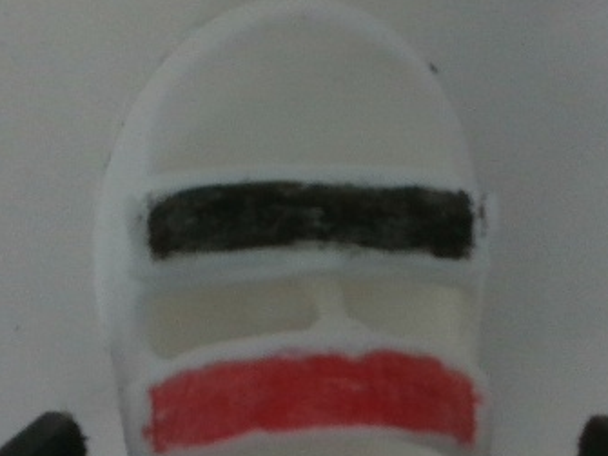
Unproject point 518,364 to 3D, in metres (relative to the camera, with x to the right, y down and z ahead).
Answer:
(0.039, 0.025, 0.148)

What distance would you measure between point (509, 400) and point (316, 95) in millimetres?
71

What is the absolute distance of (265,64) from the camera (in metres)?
0.114

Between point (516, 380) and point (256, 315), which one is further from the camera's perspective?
point (516, 380)

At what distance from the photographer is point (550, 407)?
150 millimetres

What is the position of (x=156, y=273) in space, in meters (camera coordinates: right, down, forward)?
(-0.019, 0.006, 0.105)

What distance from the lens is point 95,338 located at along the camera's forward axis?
0.457 ft

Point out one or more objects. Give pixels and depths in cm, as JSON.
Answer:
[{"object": "small white strapped shoe", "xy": [296, 291], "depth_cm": 10.5}]

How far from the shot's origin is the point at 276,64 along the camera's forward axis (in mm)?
114

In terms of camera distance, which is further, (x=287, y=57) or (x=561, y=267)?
(x=561, y=267)

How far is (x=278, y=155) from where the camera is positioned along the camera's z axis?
0.109 meters

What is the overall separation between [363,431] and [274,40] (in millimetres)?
54

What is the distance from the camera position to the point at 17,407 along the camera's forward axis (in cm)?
13.9

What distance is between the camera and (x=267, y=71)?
0.373 ft

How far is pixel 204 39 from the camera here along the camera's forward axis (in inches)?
5.22

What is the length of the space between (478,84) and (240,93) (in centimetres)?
4.8

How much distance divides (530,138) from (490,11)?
2.3cm
